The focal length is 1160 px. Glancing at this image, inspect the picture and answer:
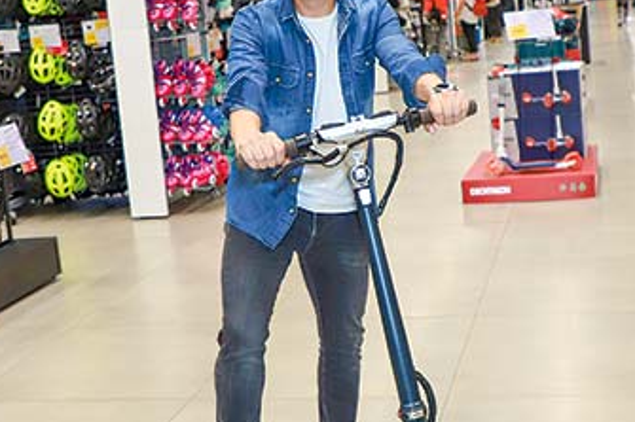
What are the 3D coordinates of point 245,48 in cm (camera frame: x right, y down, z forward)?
(-17, -38, 270)

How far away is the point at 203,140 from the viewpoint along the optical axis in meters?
8.12

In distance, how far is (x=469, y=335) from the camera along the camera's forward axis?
4648 millimetres

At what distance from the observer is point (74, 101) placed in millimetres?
8401

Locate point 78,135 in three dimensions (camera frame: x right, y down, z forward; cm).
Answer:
(-170, -54, 824)

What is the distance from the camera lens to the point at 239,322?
110 inches

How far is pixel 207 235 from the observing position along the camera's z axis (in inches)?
282

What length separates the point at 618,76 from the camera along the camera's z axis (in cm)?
1526

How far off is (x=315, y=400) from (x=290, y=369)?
1.26 feet

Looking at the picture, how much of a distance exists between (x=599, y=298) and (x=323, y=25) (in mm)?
2683

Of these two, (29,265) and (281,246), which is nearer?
(281,246)

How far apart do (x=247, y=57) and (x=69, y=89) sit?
19.6 feet

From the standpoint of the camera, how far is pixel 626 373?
4050mm

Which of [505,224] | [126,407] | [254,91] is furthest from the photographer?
[505,224]

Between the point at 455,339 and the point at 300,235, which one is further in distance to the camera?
the point at 455,339

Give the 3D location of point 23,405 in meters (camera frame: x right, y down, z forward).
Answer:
(-1.08, 0.72, 4.24)

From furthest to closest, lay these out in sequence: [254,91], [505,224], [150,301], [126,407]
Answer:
1. [505,224]
2. [150,301]
3. [126,407]
4. [254,91]

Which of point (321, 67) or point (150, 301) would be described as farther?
point (150, 301)

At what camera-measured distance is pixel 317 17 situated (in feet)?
9.14

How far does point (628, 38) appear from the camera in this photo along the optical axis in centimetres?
2329

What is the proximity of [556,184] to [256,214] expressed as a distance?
4866mm

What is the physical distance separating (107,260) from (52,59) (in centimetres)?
208

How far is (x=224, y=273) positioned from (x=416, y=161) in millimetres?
6886
